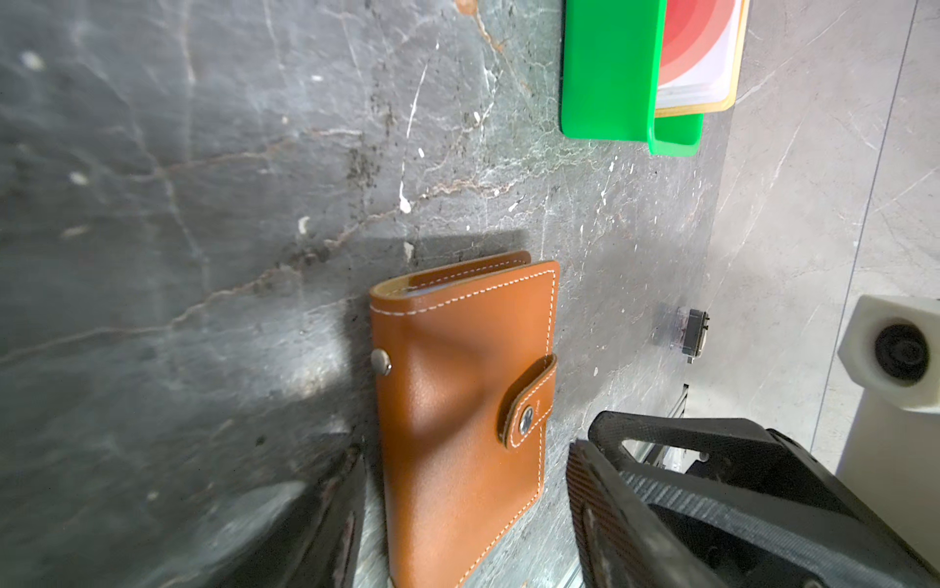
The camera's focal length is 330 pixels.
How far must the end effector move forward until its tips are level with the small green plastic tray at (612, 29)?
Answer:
3.3 in.
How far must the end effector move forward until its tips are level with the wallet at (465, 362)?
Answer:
0.6 in.
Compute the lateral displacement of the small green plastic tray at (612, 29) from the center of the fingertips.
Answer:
2.1 in to the right.
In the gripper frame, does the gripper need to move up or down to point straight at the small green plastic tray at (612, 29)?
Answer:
Up.
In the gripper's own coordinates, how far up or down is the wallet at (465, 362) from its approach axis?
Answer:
0.9 in up.
